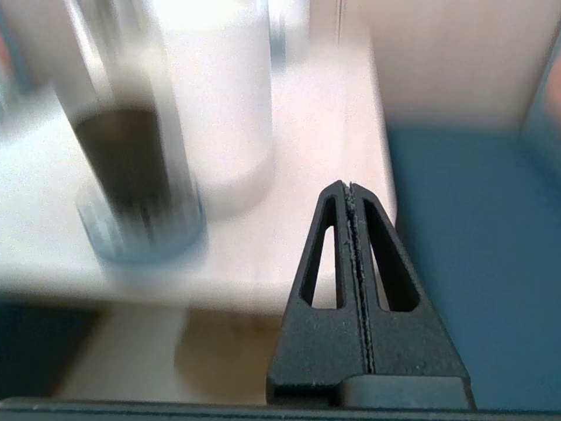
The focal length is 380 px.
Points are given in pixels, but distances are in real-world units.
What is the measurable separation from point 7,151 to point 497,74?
4.739ft

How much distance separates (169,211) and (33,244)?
0.593ft

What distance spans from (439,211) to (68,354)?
1.027m

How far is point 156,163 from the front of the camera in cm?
38.0

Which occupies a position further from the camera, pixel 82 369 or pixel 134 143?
pixel 82 369

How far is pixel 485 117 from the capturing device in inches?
54.51

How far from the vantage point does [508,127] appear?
1287 millimetres

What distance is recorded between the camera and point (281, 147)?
607 mm

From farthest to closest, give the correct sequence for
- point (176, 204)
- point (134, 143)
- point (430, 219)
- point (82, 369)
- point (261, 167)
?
point (82, 369) > point (430, 219) > point (261, 167) > point (176, 204) > point (134, 143)

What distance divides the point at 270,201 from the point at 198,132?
127 millimetres

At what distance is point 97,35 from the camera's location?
0.371 meters

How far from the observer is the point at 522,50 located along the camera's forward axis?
4.038 ft

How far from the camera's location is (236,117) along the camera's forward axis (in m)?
0.432

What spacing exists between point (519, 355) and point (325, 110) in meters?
0.559

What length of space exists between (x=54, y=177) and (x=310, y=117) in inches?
16.69

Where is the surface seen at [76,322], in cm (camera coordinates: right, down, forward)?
(-59.0, 32.4, 112.8)

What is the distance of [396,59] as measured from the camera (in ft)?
4.285

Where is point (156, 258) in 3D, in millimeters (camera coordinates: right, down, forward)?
(-122, 48, 382)

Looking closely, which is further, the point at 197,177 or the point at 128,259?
the point at 197,177

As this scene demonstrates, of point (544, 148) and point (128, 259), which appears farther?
point (544, 148)

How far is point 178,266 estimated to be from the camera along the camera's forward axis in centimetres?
40.3

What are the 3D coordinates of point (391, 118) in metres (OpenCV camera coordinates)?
(0.419, -0.347, 1.379)

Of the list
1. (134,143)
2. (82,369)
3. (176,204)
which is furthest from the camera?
(82,369)
